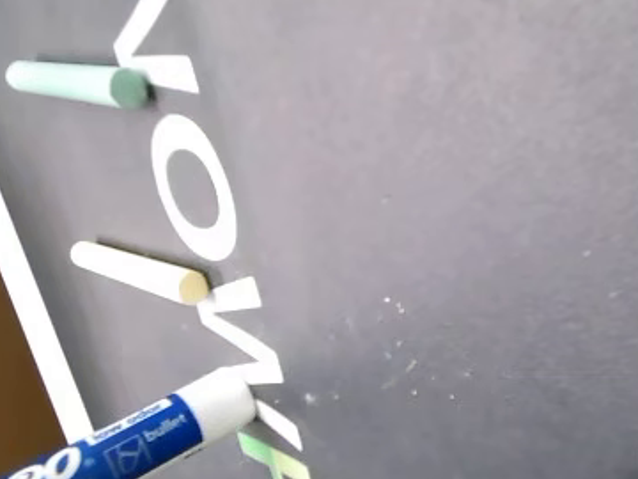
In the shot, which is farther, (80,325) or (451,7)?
(80,325)

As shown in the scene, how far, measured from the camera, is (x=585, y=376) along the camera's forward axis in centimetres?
8.7

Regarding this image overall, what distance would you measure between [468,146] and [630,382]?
0.04 meters

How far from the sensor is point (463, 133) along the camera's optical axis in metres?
0.09

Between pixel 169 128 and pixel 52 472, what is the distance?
0.09m

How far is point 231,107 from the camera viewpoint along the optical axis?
140 mm

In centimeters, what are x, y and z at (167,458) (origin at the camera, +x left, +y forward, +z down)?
(4.0, 16.8, 5.8)

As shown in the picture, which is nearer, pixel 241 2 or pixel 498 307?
pixel 498 307

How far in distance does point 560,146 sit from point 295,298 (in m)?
0.08

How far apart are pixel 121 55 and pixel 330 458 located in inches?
4.65

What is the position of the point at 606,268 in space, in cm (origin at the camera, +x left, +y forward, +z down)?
(-3.9, 7.9, 0.4)

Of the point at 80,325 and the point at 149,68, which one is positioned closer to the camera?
the point at 149,68

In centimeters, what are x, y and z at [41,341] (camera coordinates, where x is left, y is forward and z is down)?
(15.9, 37.9, 6.0)

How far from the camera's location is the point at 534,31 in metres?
0.08

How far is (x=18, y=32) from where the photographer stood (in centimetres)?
22.8

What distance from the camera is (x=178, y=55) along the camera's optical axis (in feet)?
0.49

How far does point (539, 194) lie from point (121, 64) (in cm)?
12.8

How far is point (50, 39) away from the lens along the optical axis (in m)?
0.21

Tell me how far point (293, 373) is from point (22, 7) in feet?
0.50

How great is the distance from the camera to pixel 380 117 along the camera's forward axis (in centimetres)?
10.5

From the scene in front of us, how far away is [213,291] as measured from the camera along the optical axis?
0.18 m

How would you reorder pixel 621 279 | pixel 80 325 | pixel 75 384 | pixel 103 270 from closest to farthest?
pixel 621 279 < pixel 103 270 < pixel 80 325 < pixel 75 384

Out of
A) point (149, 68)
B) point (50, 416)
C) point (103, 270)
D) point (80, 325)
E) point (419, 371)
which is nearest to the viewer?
point (419, 371)
